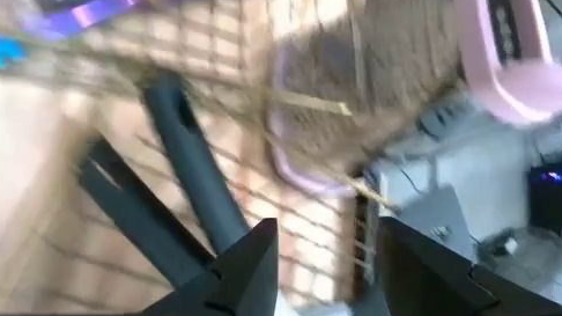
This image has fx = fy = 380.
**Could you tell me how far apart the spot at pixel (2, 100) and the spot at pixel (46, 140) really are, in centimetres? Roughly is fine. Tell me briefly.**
Roughly 3 centimeters in a straight line.

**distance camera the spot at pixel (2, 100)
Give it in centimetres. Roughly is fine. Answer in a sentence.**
It's 24 centimeters away.

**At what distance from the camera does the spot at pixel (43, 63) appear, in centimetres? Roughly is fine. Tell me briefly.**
Maybe 26 centimeters.

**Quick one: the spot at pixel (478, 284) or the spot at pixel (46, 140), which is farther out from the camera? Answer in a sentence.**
It's the spot at pixel (46, 140).

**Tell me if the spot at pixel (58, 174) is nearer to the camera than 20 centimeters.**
no

